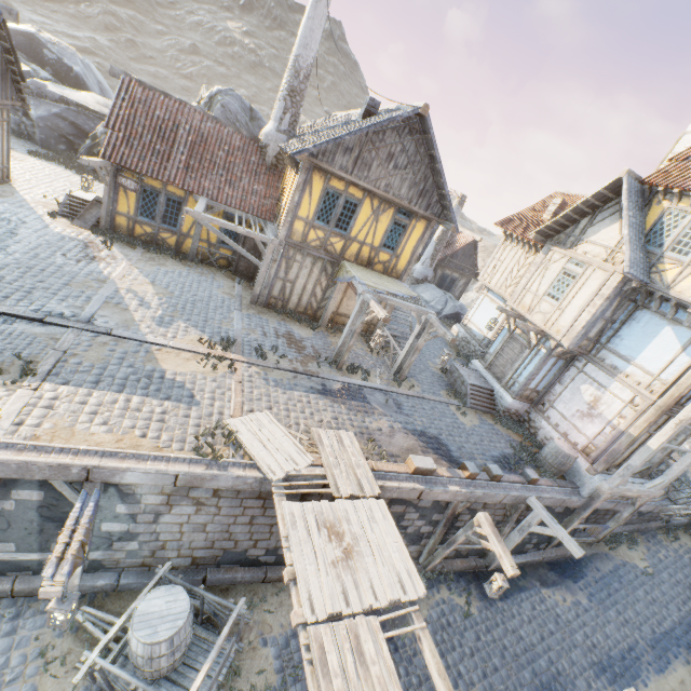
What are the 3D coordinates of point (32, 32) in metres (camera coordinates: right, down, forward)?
(-23.72, -23.72, 26.22)

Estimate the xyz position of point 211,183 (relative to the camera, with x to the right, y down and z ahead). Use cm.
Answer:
(-567, -686, 1458)

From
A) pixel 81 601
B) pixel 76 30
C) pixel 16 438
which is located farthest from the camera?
pixel 76 30

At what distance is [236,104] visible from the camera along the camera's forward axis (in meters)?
21.4

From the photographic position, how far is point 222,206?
14734mm

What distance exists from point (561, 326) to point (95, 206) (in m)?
19.7

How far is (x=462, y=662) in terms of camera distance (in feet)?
29.9

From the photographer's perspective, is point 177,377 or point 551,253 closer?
point 177,377

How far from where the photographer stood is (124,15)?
59.1 meters

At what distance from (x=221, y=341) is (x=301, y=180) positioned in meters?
6.43

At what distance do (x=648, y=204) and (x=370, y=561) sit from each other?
48.0ft

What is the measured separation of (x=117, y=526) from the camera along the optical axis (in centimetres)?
700

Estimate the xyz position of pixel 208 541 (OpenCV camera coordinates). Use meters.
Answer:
(-3.12, 4.47, 7.88)

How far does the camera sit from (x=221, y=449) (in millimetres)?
7594

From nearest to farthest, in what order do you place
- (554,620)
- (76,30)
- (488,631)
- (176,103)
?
(488,631) < (554,620) < (176,103) < (76,30)

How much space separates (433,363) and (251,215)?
10.9 meters

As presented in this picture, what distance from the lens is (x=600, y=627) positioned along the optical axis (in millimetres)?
11383

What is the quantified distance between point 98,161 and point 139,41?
220 ft

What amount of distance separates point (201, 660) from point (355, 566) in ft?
11.1

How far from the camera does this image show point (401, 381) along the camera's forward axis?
13.6 metres

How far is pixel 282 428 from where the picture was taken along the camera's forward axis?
8.68 metres

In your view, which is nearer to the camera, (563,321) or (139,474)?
(139,474)

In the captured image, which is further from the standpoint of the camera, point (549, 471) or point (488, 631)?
point (549, 471)
